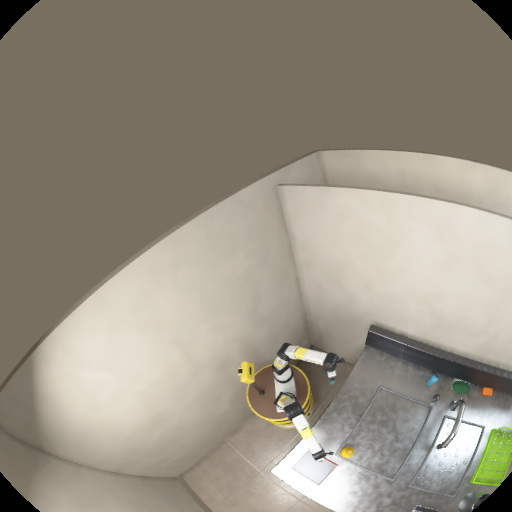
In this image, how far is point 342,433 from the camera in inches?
41.17

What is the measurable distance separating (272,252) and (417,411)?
187.2 cm

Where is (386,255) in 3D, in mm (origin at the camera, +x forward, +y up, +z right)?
(1100, 3, 831)

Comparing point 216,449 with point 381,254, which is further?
point 216,449

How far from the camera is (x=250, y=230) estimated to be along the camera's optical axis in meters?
1.345

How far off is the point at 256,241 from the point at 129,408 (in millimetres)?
1522

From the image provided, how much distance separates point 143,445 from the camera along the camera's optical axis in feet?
3.253

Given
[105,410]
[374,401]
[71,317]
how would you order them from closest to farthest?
[71,317], [105,410], [374,401]

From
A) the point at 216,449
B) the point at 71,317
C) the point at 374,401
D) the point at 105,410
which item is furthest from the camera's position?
the point at 216,449

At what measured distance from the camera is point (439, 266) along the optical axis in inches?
32.99

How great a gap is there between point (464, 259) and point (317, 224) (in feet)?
3.357

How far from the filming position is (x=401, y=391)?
1116 mm

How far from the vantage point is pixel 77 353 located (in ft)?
2.188

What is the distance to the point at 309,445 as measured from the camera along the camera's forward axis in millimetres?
751

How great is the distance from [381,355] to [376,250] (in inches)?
42.84

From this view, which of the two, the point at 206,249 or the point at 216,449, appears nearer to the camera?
the point at 206,249

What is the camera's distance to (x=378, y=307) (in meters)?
1.386

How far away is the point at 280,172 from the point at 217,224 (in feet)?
2.162

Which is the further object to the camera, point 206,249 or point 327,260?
point 327,260

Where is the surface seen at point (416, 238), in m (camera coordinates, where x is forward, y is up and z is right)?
(0.884, 0.099, 0.905)

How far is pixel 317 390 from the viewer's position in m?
2.091

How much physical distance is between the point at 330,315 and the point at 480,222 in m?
1.631

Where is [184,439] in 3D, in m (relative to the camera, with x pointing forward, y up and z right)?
(1.319, -1.816, -0.707)
